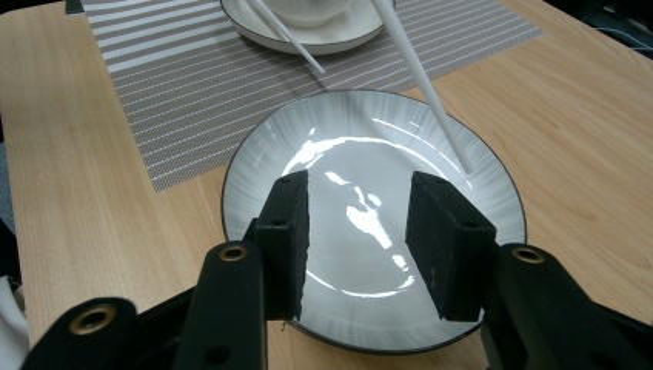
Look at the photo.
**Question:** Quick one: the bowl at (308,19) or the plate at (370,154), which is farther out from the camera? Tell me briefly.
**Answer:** The bowl is further.

